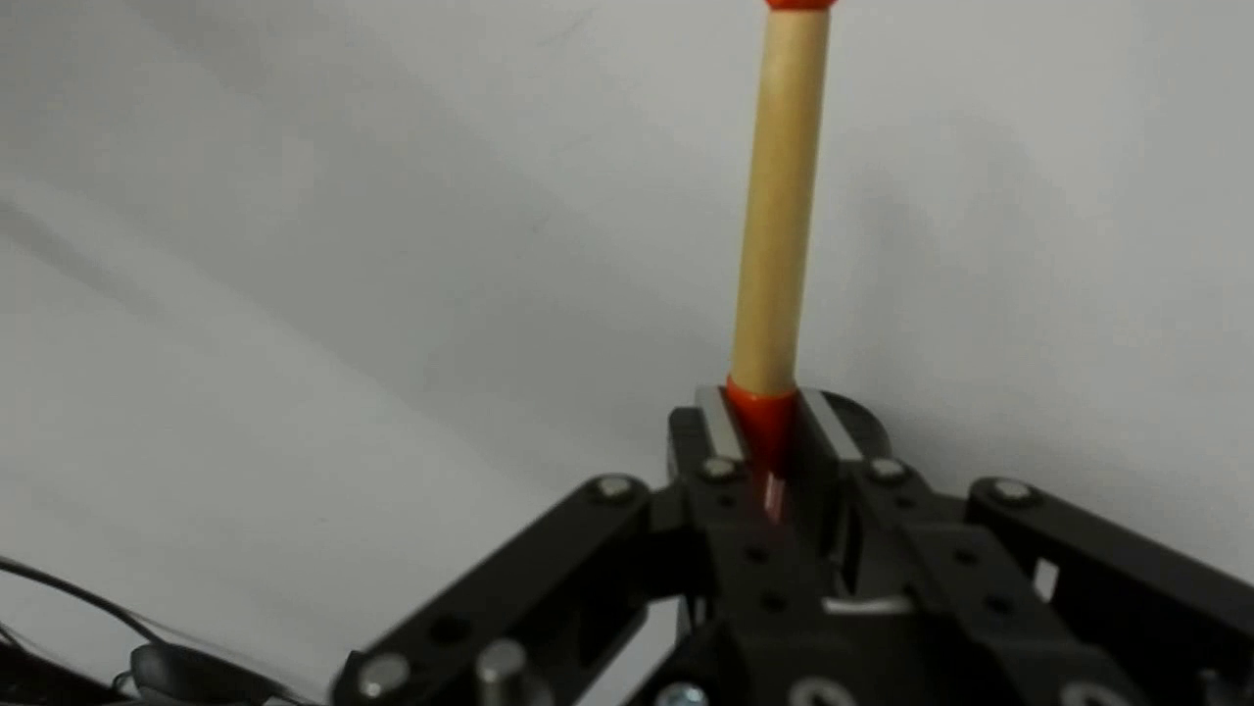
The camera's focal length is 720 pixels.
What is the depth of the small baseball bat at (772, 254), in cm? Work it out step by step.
Actual size ~ 1.3 cm
Endpoints: (741, 251), (805, 258)
Apparent size = sqrt((805 - 741)**2 + (258 - 251)**2) = 64 px
Distance from the camera = focal length * actual size / apparent size = 720 * 1.3 / 64 = 14.6 cm
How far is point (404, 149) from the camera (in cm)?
22.9
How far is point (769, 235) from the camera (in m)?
0.142
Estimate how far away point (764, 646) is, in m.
0.080
